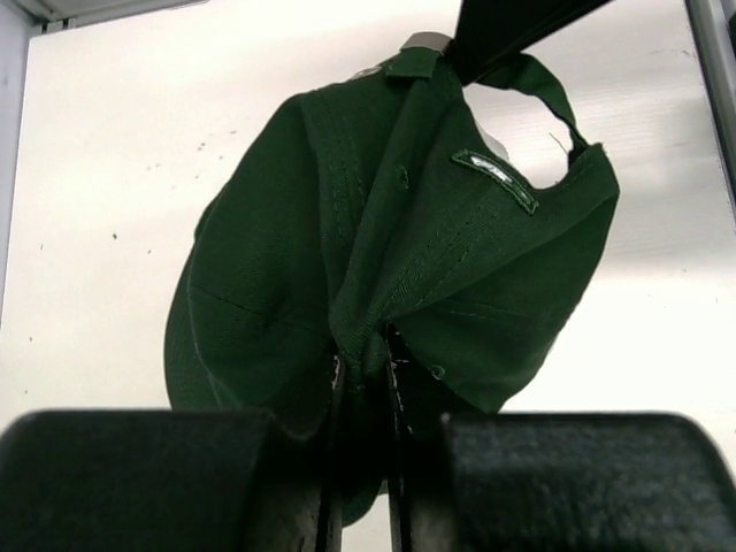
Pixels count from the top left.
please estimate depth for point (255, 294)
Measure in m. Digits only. 0.166
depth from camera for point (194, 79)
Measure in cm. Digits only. 48.7
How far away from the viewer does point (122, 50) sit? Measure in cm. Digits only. 51.4
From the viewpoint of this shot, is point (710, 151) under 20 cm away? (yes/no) no
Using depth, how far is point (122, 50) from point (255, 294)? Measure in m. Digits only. 0.505
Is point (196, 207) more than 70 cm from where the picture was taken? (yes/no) no
